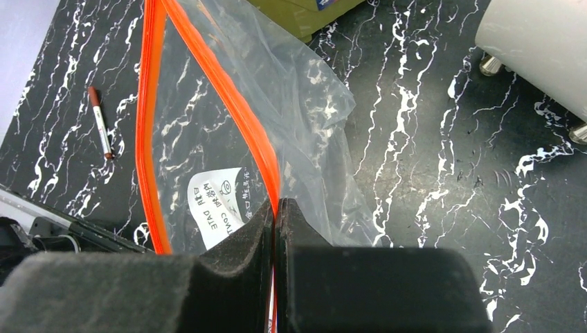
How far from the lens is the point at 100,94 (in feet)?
1.754

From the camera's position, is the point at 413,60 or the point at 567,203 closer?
the point at 567,203

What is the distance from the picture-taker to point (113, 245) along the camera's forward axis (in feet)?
1.551

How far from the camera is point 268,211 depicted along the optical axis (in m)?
0.125

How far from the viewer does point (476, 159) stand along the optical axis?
14.39 inches

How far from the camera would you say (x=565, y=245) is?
32.9cm

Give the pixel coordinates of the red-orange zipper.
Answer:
(148, 124)

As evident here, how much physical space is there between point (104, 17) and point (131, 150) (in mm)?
278

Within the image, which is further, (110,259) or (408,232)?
(408,232)

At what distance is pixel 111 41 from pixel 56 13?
170 mm

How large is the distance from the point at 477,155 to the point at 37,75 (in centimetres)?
78.0

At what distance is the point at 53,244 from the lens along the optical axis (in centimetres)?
44.7

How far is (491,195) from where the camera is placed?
35.5 centimetres

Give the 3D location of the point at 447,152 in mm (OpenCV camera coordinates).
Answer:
(193, -21, 375)

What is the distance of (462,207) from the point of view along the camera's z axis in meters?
0.361

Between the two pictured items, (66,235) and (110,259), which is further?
(66,235)

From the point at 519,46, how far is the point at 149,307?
34.5 centimetres

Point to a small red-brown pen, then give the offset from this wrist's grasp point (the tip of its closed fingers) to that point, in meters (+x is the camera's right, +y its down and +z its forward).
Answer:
(100, 121), offset (-0.326, -0.100, 0.365)

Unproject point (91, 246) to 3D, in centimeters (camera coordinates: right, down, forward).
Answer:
(-32.6, 12.4, 47.8)

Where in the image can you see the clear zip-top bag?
[291,105]
